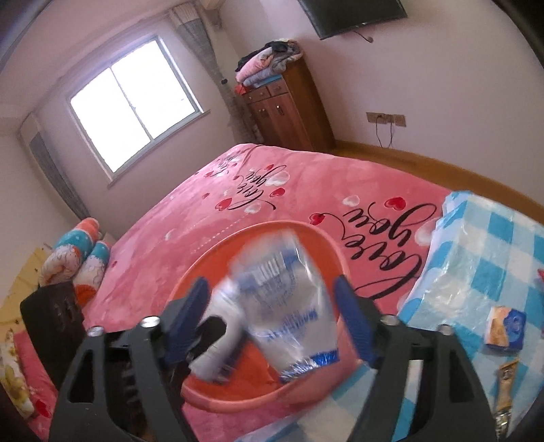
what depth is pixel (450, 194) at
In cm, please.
34.6 cm
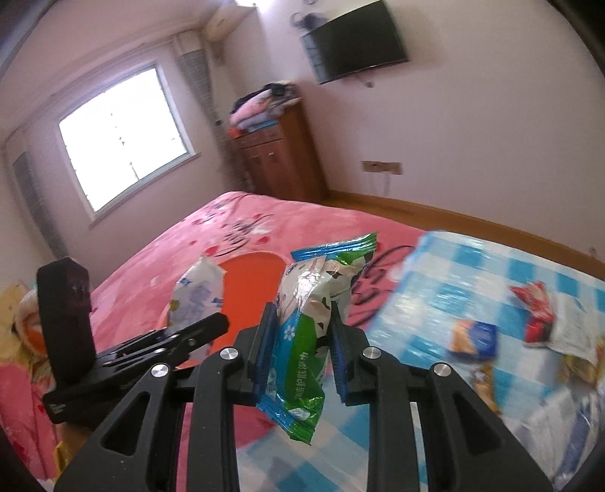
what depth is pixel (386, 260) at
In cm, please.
57.8 cm
